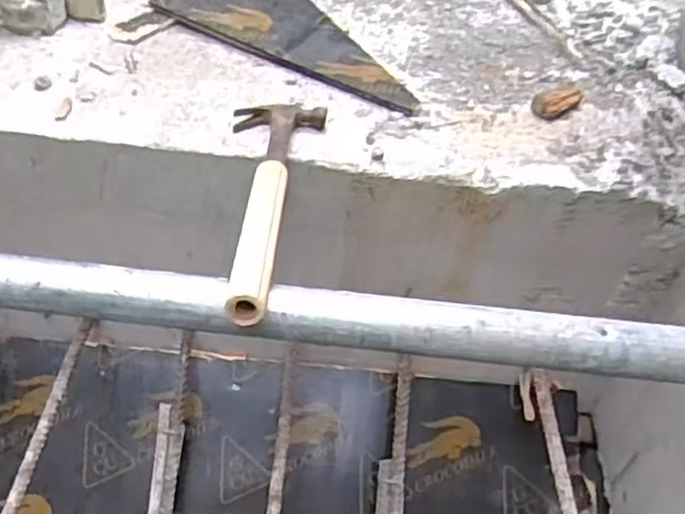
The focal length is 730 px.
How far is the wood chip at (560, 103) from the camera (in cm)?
85.6
